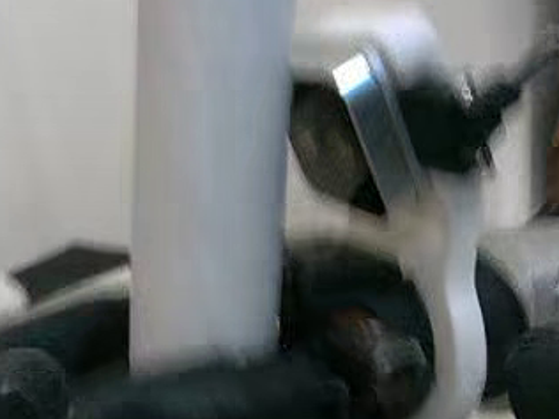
From the camera, how far is pixel (268, 304)? Tell me briefly. About 168 millimeters from the camera.
Of pixel (388, 188) and pixel (531, 232), which is a longer way from the camera? Tell me briefly. It's pixel (531, 232).
need distance pixel (531, 232) to pixel (236, 350)
Tell me briefly. Somewhere around 118 millimeters.
What is the true 3D distance from pixel (140, 402) to pixel (388, 188)? Tell me briefly. About 74 millimeters apart.
Depth estimate for pixel (140, 402), please. Tell me briefly. Somewhere near 141 millimeters.
What's the depth to pixel (310, 137)? Tell me briefly. It's about 181 millimeters away.
Can you tell how far pixel (236, 350) is from the camera? Tell me briefly. 162 millimeters from the camera.
i need the depth for pixel (393, 129)
Tell me briefly. Roughly 166 millimeters from the viewpoint.
